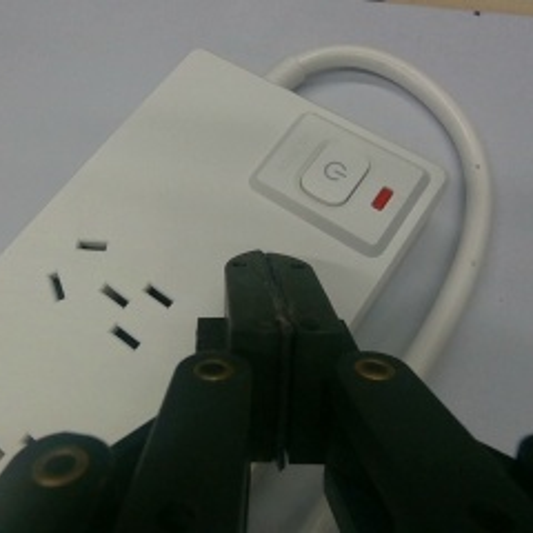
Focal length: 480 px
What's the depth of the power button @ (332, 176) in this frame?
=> About 12.2cm
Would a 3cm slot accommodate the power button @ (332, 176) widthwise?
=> Yes
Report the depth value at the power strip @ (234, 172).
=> About 12.8cm
